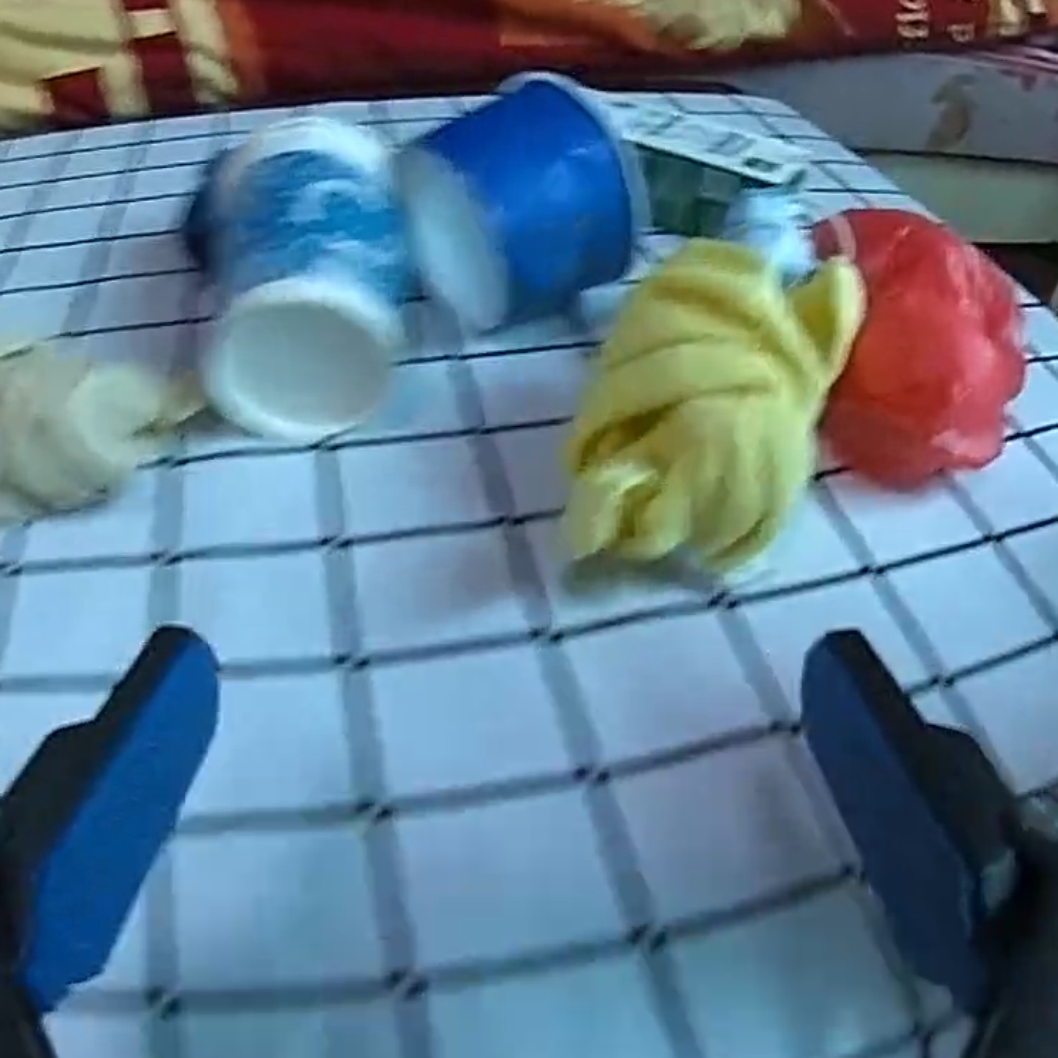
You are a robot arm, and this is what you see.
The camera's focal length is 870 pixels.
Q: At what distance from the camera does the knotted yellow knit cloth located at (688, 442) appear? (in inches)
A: 7.6 in
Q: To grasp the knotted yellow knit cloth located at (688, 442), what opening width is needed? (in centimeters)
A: 5.8 cm
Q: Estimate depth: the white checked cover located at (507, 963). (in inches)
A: 5.4 in
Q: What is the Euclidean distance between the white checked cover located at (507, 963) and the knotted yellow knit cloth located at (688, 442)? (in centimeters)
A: 11.8 cm
